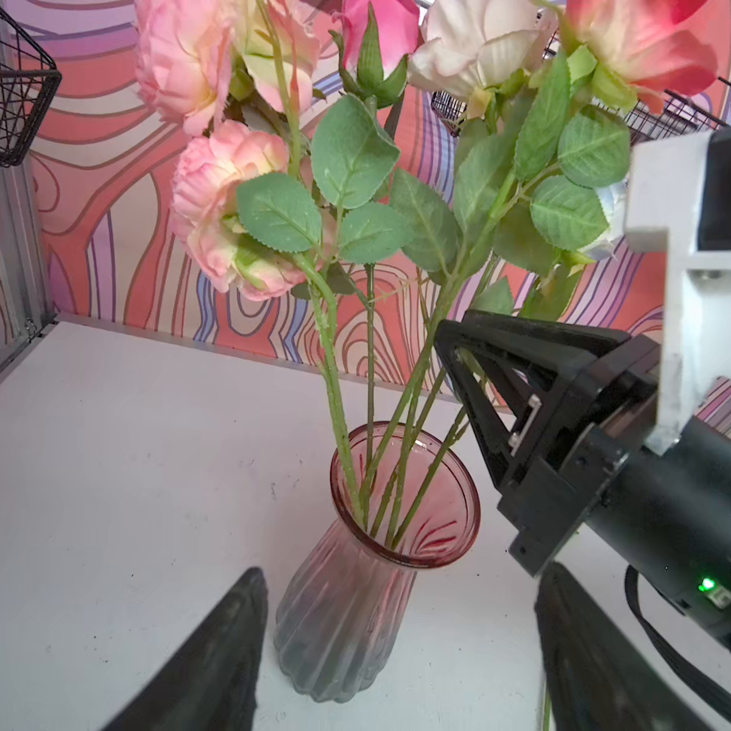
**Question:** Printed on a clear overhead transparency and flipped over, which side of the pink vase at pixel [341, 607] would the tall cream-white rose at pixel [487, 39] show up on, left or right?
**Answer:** left

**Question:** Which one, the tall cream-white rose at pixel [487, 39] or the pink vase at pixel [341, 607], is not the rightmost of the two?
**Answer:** the pink vase

